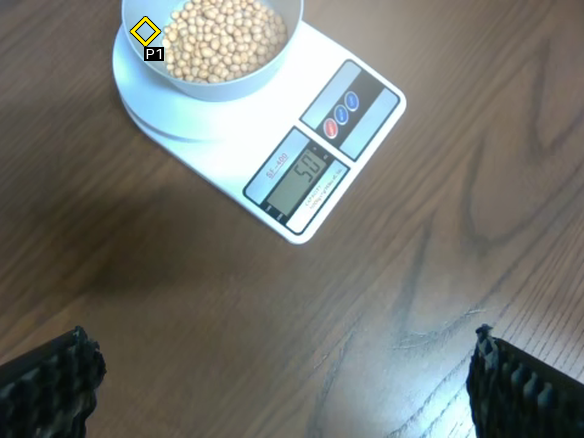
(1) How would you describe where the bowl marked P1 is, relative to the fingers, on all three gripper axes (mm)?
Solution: You'd move 98 mm left, 70 mm up and 231 mm forward.
